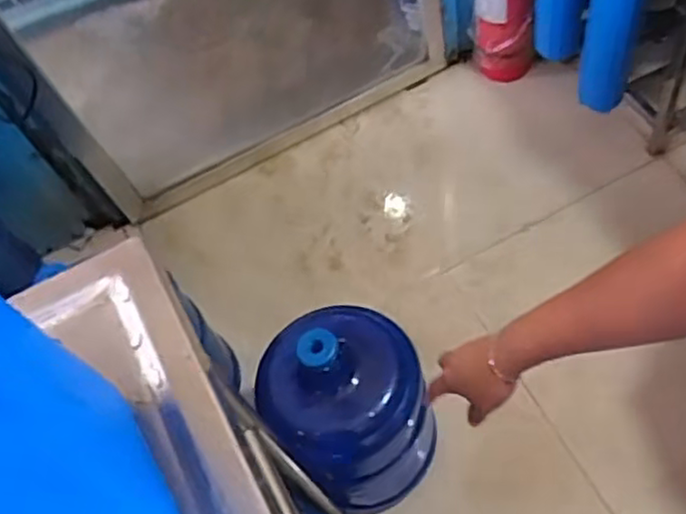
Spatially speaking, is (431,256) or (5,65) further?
(431,256)

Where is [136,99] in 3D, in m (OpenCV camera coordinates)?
(-0.490, -0.387, 1.760)

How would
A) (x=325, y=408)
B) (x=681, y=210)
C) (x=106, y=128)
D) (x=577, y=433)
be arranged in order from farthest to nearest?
1. (x=106, y=128)
2. (x=681, y=210)
3. (x=577, y=433)
4. (x=325, y=408)

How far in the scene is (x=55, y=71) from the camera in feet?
7.357

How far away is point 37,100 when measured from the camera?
1.418m

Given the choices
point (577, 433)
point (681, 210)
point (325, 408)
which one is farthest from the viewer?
point (681, 210)

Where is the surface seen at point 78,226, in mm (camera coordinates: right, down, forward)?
(-595, -71, 1683)

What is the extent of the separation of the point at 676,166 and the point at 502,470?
33.64 inches

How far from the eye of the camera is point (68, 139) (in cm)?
151.0

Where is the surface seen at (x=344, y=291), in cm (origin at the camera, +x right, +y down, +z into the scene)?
(1.4, 7.8, 154.5)

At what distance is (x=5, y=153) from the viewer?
1474 mm

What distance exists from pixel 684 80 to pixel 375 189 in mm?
788

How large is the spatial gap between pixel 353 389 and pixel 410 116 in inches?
37.40

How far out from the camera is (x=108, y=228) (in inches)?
68.15

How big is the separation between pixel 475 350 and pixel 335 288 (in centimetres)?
90.5

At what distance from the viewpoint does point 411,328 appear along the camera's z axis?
145.1 centimetres

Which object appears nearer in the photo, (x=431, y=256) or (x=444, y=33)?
(x=431, y=256)

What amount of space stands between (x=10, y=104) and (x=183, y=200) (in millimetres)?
416

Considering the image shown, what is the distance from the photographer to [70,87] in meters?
2.275

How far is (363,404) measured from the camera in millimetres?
1015

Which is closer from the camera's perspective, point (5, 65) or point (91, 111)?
point (5, 65)

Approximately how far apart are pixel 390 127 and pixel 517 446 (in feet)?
2.931

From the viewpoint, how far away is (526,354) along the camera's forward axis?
56.5 cm
